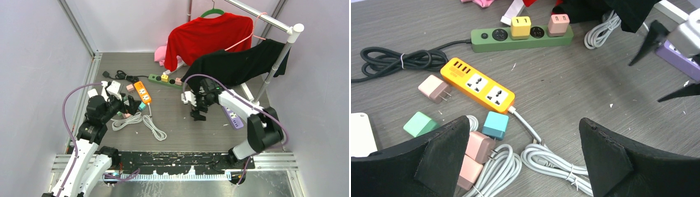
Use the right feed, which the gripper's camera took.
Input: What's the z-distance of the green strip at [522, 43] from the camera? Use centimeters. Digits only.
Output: 43.6
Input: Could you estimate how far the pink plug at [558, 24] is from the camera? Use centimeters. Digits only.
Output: 40.5
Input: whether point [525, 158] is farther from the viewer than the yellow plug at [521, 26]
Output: nope
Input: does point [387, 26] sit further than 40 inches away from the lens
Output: nope
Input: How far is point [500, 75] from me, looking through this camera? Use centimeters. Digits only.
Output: 41.7
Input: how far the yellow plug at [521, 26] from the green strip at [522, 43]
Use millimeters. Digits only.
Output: 52
